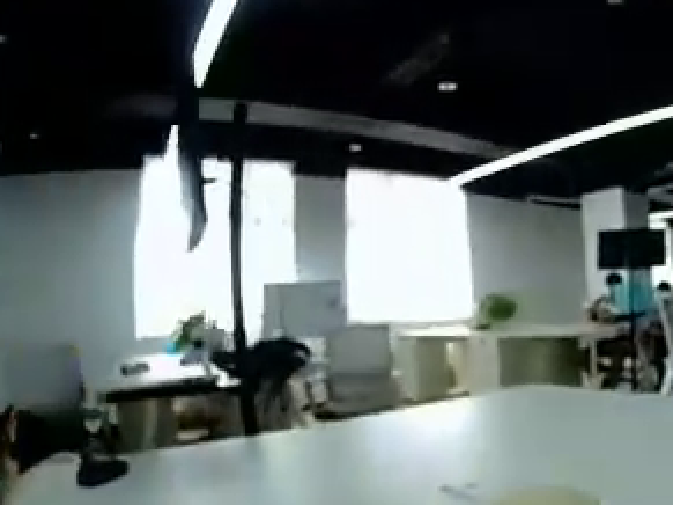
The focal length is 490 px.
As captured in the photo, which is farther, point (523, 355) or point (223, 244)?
point (223, 244)

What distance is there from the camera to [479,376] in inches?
160.77

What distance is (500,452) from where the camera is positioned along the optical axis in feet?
2.00

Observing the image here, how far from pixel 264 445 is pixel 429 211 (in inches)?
219.79

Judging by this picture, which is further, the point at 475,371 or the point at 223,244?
the point at 223,244

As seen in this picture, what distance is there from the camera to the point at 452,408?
0.96 metres

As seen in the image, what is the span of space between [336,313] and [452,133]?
7.340ft

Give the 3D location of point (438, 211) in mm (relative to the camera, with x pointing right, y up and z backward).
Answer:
(1292, 525, -6221)

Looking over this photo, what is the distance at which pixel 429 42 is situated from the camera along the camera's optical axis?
329.4cm

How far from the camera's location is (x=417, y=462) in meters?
0.62

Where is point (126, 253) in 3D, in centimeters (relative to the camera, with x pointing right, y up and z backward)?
(-224.9, 7.1, -482.6)

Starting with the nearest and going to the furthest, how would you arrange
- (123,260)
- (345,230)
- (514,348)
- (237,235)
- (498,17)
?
(237,235), (498,17), (514,348), (123,260), (345,230)

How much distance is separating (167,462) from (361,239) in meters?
5.13

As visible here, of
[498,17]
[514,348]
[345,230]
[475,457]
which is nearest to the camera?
[475,457]

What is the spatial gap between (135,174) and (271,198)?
5.202ft

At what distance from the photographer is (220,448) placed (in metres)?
0.80

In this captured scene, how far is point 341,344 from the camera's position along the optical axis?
3357 mm

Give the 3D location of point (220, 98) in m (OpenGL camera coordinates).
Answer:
(-1.131, 1.380, -4.257)

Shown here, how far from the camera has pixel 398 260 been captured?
5920 millimetres

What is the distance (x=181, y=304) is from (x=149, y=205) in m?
1.10

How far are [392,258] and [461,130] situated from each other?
183.5cm

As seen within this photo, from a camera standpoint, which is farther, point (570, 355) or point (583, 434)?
point (570, 355)

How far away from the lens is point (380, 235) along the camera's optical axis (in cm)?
589.8
